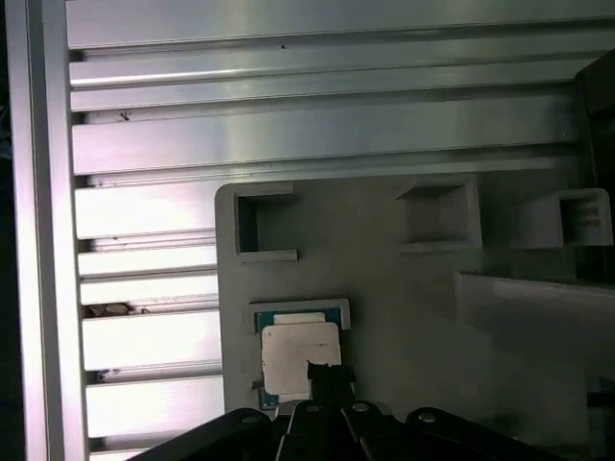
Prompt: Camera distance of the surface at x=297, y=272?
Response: Looks like 0.23 metres.

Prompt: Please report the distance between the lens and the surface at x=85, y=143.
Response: It's about 0.23 metres away.

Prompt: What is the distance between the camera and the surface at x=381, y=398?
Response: 0.23 metres, roughly.

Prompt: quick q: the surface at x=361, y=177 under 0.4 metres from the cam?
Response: Yes.

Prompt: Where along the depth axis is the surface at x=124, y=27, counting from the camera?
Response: The surface at x=124, y=27 sits about 0.24 metres away.

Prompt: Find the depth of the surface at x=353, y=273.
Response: I'd estimate 0.23 metres.

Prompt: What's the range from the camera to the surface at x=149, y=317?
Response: I'd say 0.23 metres.

